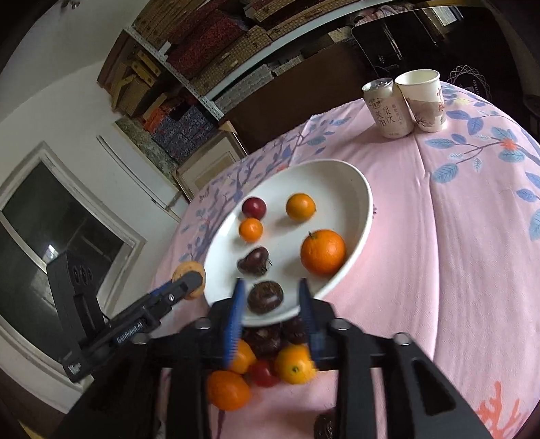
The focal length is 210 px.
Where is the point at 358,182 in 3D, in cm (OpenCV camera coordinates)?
(10.2, -4.4, 22.7)

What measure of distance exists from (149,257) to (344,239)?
54.46 inches

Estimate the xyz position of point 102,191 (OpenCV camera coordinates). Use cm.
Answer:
(-111.0, -20.3, 106.2)

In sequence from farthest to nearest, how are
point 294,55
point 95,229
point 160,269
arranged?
1. point 95,229
2. point 294,55
3. point 160,269

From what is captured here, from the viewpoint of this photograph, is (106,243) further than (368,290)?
Yes

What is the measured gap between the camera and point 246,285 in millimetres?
265

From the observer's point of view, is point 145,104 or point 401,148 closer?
point 401,148

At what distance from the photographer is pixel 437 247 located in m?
0.142

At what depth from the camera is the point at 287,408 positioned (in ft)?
0.423

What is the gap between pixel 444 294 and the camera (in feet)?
0.377

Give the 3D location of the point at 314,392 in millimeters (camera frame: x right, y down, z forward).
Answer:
(37, 145, 130)

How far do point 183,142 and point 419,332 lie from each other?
1651 millimetres

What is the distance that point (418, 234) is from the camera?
0.541 ft

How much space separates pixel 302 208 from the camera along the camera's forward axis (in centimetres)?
25.9

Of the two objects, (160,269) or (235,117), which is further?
(235,117)

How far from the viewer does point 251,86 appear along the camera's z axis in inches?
40.36

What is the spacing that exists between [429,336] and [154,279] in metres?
0.586

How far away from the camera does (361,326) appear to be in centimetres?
14.9

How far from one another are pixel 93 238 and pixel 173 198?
71.8 cm

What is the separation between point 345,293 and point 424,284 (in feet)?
0.252

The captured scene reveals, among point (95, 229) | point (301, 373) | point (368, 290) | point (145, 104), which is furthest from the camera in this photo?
point (145, 104)

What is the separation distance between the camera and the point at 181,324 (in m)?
0.309

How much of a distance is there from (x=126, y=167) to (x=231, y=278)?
1.426 meters
